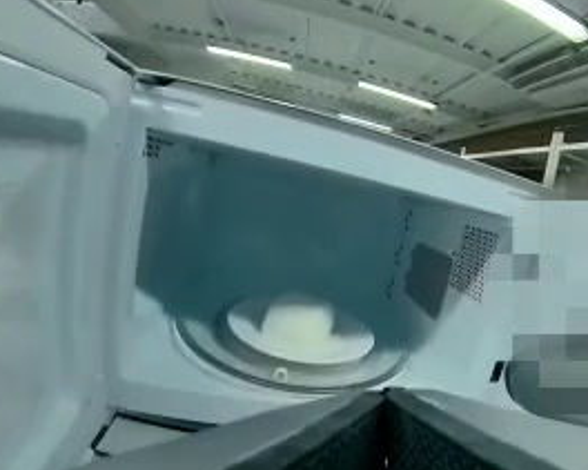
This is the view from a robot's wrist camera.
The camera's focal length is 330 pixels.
| pixel x=194, y=56–the dish at x=301, y=324 distance (mm) | 5458 |
| camera-nearest of the dish at x=301, y=324 and pixel x=395, y=446 | pixel x=395, y=446 |
| pixel x=105, y=361 range from camera (mm) | 224 |
| deeper object, pixel x=277, y=248 vs pixel x=141, y=96 | pixel x=277, y=248 |
| pixel x=141, y=433 z distance from camera (mm) | 243 |
| nearest to cam (pixel x=268, y=257|pixel x=194, y=56) | pixel x=268, y=257 |
